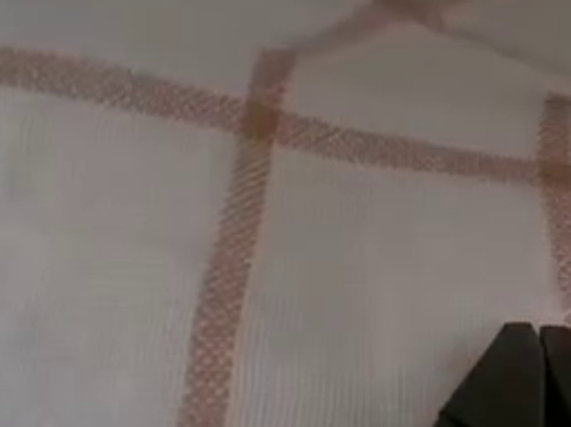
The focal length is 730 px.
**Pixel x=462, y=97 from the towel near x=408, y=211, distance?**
About 1.1 inches.

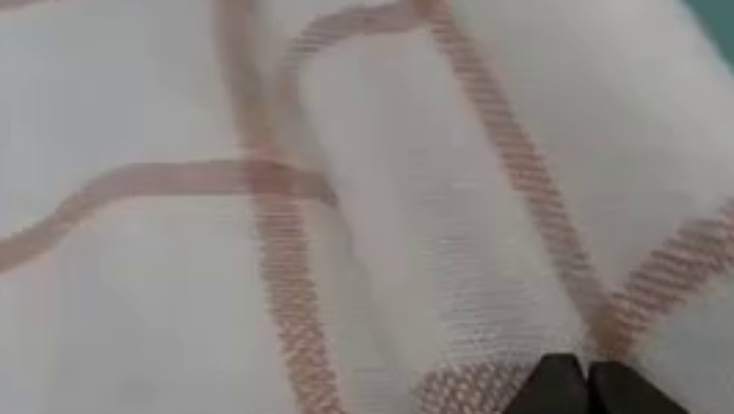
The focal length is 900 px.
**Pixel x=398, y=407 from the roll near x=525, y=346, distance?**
About 0.9 inches.

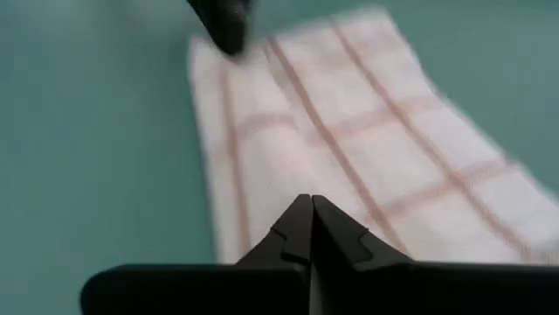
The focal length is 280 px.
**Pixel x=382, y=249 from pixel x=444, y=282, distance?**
About 1.2 inches.

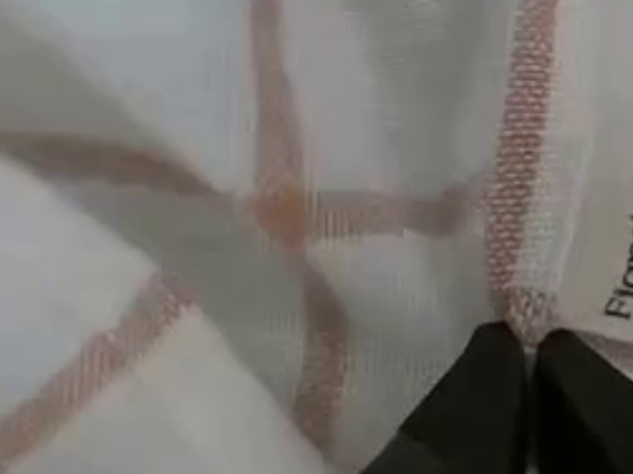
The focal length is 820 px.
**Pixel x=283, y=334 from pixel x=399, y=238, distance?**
About 1.0 inches.

